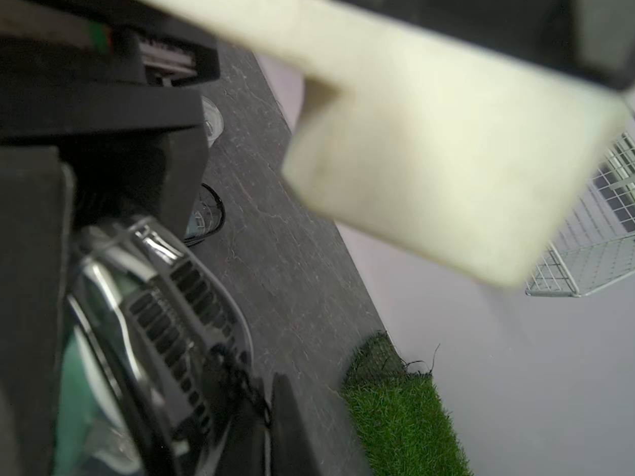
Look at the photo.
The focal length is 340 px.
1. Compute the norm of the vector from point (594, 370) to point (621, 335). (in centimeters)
~5.3 centimeters
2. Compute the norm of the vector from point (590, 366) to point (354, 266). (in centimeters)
~33.2 centimeters
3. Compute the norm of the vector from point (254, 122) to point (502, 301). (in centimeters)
~47.5 centimeters
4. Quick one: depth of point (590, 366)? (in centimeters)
~51.1 centimeters
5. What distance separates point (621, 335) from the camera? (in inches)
~19.3 inches
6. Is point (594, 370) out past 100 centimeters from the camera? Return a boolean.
False
